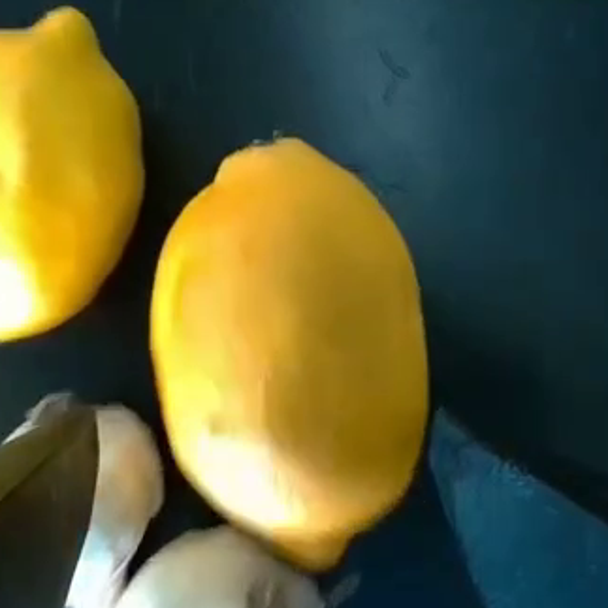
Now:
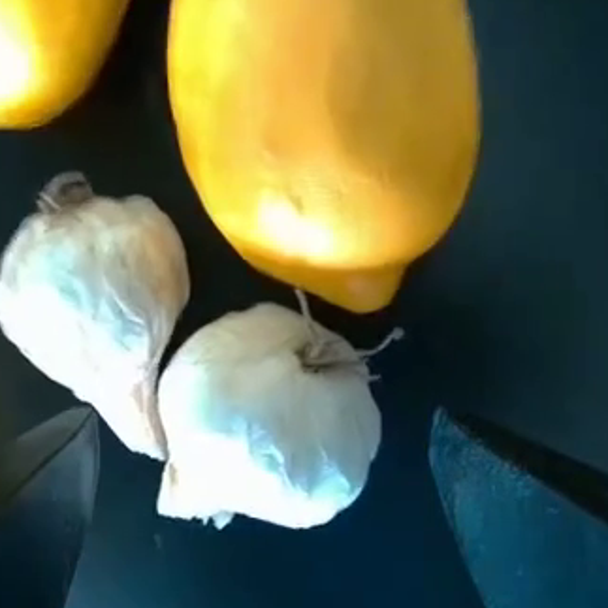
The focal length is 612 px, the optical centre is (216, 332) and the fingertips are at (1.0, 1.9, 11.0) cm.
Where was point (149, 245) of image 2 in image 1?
[123, 465]
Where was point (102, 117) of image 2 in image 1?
[99, 315]
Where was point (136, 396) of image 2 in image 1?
[99, 599]
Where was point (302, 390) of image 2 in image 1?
out of view
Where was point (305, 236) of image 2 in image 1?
[256, 504]
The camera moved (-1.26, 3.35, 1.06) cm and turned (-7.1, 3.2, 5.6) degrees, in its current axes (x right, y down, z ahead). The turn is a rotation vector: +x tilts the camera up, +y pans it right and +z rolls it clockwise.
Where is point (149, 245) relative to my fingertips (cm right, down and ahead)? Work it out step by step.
Match in image 1: (123, 465)
Lens distortion: small
Corrected for the turn = (123, 465) rotated by (7.1, -3.2, -5.6) degrees = (100, 398)
Parallax in y = 398 - 245 = 153 px
Pixels from centre = 398 - 332 = 66 px
Depth = (focal length · move down - pixels from centre · move ahead) / parallax = (612 · 3.35 - 66 · 1.06) / 153 = (2050.2 - 69.96) / 153 = 1980.24 / 153 = 12.9 cm
Right of the camera = (x - centre x) · depth / focal length = (149 - 216) · 12.9 / 612 = -1.4 cm
Down from the camera = (y - centre y) · depth / focal length = (245 - 332) · 12.9 / 612 = -1.8 cm
Offset = (right, down, depth) - fingertips = (-1.4, -1.8, 12.9) - (1.0, 1.9, 11.0) = (-2.4, -3.7, 1.9) cm
Between the fingers? no
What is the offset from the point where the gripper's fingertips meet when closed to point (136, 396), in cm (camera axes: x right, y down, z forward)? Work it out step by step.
Match in image 1: (99, 599)
Lens distortion: small
Corrected for the turn = (99, 599) rotated by (7.1, -3.2, -5.6) degrees = (92, 527)
Parallax in y = 527 - 396 = 131 px
Pixels from centre = 527 - 332 = 195 px
Depth = (focal length · move down - pixels from centre · move ahead) / parallax = (612 · 3.35 - 195 · 1.06) / 131 = (2050.2 - 206.7) / 131 = 1843.5 / 131 = 14.1 cm
Right of the camera = (x - centre x) · depth / focal length = (136 - 216) · 14.1 / 612 = -1.8 cm
Down from the camera = (y - centre y) · depth / focal length = (396 - 332) · 14.1 / 612 = 1.5 cm
Offset = (right, down, depth) - fingertips = (-1.8, 1.5, 14.1) - (1.0, 1.9, 11.0) = (-2.8, -0.4, 3.1) cm
Between the fingers? no
